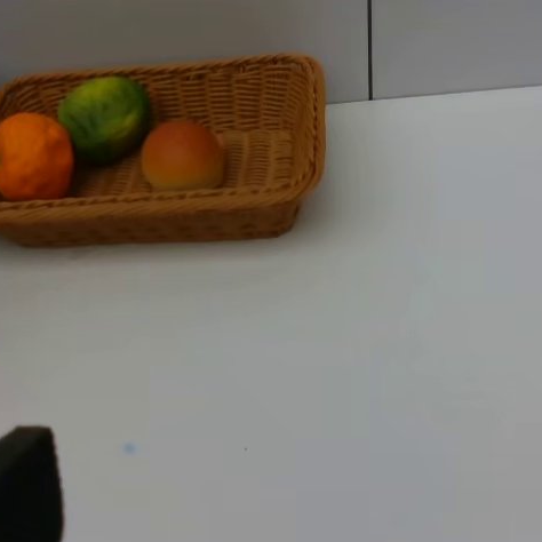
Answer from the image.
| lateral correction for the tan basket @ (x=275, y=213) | Left |
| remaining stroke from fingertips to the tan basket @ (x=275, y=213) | 39.6 cm |
